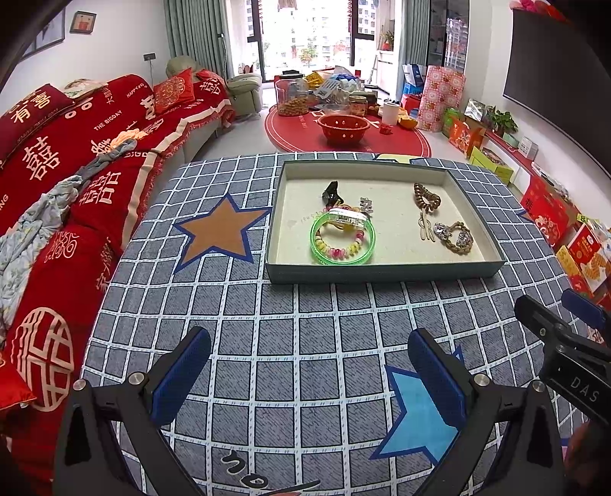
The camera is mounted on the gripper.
Depth to point (460,211), please.
(A) 66.4cm
(B) 7.0cm
(C) 31.3cm
(D) 14.8cm
=> C
Camera distance of the checked tablecloth at (267,324)?
(A) 47.3cm
(B) 21.9cm
=> B
Which object has the greater depth, point (332,171) or point (123,188)?
(A) point (332,171)
(B) point (123,188)
=> B
